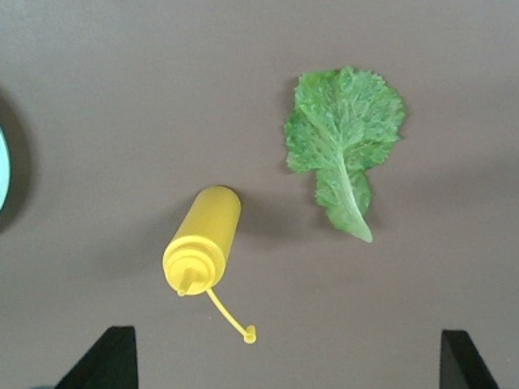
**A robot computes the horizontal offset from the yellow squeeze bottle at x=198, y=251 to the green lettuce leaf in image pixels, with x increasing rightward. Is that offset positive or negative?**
Positive.

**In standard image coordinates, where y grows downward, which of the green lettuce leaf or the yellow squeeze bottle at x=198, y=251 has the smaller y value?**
The green lettuce leaf.

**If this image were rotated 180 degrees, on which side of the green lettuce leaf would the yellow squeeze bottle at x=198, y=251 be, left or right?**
Right.

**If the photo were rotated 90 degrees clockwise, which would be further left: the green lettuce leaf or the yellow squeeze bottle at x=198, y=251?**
The yellow squeeze bottle.

